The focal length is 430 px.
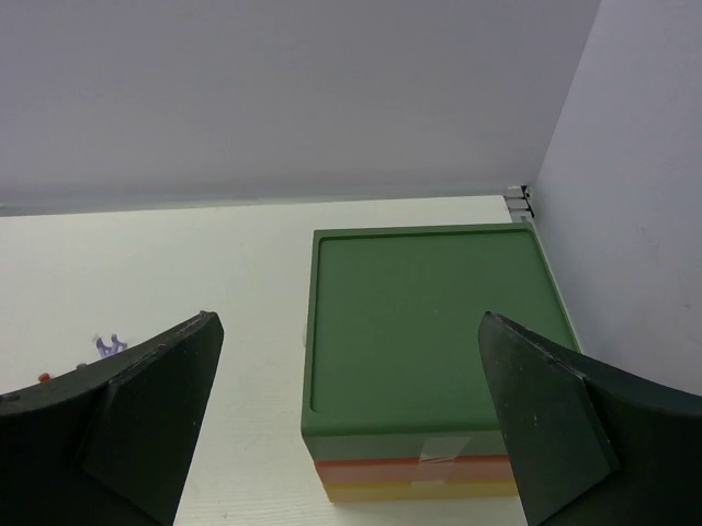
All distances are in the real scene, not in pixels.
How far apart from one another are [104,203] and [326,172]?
1.338ft

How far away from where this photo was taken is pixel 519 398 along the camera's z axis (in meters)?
0.111

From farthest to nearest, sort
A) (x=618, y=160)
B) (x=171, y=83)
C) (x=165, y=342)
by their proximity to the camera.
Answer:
(x=171, y=83) > (x=618, y=160) > (x=165, y=342)

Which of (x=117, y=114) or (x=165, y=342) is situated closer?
(x=165, y=342)

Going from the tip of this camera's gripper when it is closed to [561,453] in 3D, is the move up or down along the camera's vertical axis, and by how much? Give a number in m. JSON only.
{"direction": "down", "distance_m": 0.019}

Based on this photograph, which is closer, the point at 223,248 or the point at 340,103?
the point at 340,103

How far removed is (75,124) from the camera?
2.183ft

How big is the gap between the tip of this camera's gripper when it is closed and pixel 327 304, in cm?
20.0

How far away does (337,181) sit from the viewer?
760 mm

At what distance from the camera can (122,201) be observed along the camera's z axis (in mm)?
781

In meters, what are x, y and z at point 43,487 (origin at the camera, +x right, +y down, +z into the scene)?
(-0.047, 0.035, 0.066)

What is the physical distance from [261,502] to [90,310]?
37.2 cm

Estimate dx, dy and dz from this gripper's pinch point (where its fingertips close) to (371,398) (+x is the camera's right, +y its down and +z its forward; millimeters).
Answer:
(17, 73, 147)

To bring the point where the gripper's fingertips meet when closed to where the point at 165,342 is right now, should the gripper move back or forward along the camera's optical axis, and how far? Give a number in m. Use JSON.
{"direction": "back", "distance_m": 0.037}

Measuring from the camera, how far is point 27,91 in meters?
0.622

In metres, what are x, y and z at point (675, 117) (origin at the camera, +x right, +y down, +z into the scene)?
(0.320, -0.140, 0.416)

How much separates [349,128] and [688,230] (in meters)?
0.455

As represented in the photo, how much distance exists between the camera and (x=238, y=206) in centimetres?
74.4

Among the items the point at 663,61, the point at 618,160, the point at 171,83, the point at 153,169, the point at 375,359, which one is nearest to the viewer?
the point at 375,359

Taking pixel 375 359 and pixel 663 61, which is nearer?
pixel 375 359

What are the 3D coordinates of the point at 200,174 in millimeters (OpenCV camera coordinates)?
(-255, -150, 748)

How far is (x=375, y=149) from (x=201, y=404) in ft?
2.050

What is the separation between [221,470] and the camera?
470 millimetres

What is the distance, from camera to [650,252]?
0.460m

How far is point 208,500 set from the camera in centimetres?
45.1

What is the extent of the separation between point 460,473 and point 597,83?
50.0 centimetres

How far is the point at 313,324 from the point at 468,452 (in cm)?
14.9
